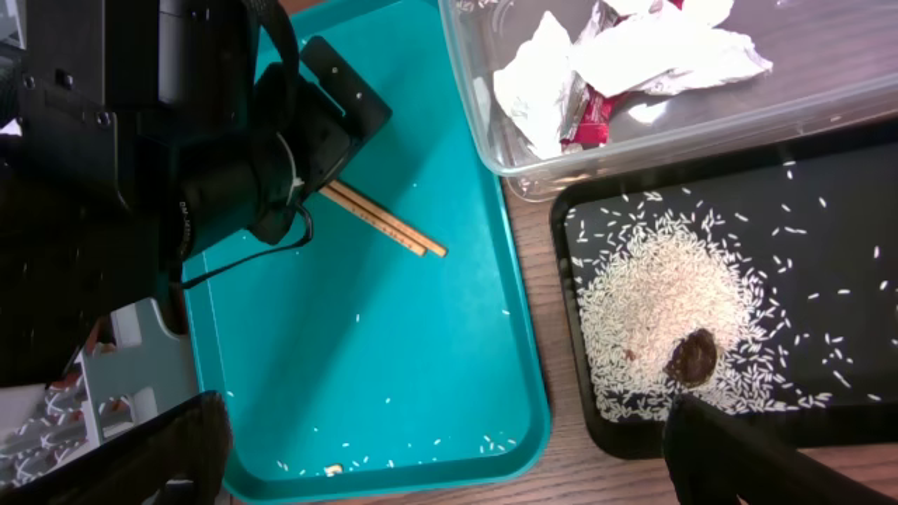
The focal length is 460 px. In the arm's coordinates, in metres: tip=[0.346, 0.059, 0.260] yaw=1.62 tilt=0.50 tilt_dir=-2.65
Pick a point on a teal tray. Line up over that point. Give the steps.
Teal tray: pixel (366, 345)
Where the gripper would land: (524, 305)
Gap right in the image: about -0.132 m
Gap up in the image: about -0.039 m
Image right, in the arm's axes = (cos(yaw), sin(yaw)) = (cos(1.62), sin(1.62)) = (-0.049, 0.999)
Image up, in the arm's axes = (-sin(yaw), cos(yaw)) = (-0.999, -0.049)
Move = gap right * image right + gap up * image up = -0.132 * (-0.049, 0.999) + (-0.039) * (-0.999, -0.049) = (0.045, -0.130) m
Target = tip + move = (0.346, 0.059) + (0.045, -0.130) = (0.391, -0.071) m
Distance to move = sqrt(0.045^2 + (-0.130)^2) = 0.138 m
Lined up before moving (within 0.02 m)? 0.138 >= 0.02, so no
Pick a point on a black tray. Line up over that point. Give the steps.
Black tray: pixel (843, 167)
Where the gripper would land: (524, 305)
Gap right in the image: about 0.210 m
Gap up in the image: about 0.097 m
Image right, in the arm's axes = (cos(yaw), sin(yaw)) = (cos(1.62), sin(1.62)) = (-0.049, 0.999)
Image up, in the arm's axes = (-sin(yaw), cos(yaw)) = (-0.999, -0.049)
Move = gap right * image right + gap up * image up = 0.210 * (-0.049, 0.999) + 0.097 * (-0.999, -0.049) = (-0.107, 0.205) m
Target = tip + move = (0.346, 0.059) + (-0.107, 0.205) = (0.239, 0.264) m
Distance to move = sqrt((-0.107)^2 + 0.205^2) = 0.231 m
Lined up before moving (within 0.02 m)? 0.231 >= 0.02, so no
